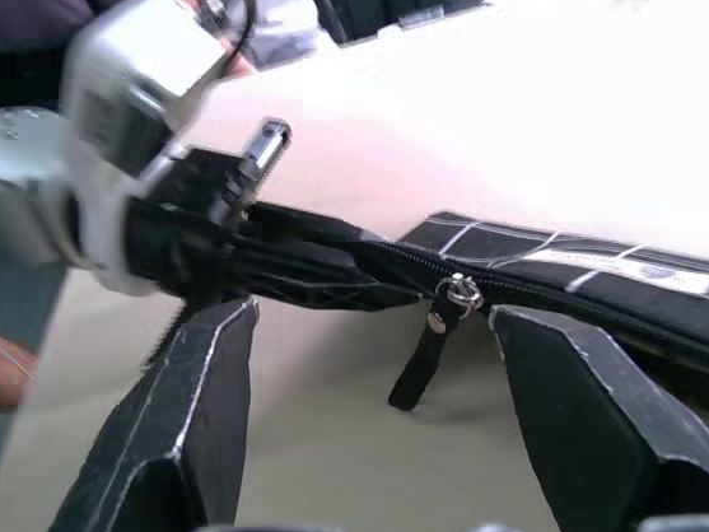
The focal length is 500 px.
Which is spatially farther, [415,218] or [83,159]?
[415,218]

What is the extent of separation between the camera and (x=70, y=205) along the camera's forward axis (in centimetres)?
18.7

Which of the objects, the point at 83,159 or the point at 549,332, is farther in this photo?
the point at 83,159

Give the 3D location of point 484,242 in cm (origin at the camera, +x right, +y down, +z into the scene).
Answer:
(5.4, -1.0, 20.9)

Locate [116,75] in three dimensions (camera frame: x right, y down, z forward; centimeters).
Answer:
(-6.4, -5.1, 13.0)

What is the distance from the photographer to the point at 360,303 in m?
0.179

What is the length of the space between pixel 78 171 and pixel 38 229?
0.055m

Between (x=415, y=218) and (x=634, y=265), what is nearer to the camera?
(x=634, y=265)

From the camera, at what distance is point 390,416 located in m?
0.191

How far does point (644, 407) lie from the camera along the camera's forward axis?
6.4 centimetres

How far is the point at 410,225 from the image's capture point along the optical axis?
26.5 cm

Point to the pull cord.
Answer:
(428, 359)

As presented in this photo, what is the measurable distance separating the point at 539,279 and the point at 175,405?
0.127m

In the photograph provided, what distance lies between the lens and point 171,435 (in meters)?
0.059

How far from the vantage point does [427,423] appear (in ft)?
0.605

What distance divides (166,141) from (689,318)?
0.511 ft

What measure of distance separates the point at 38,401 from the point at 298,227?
172 millimetres

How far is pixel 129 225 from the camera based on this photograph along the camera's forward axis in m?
0.172
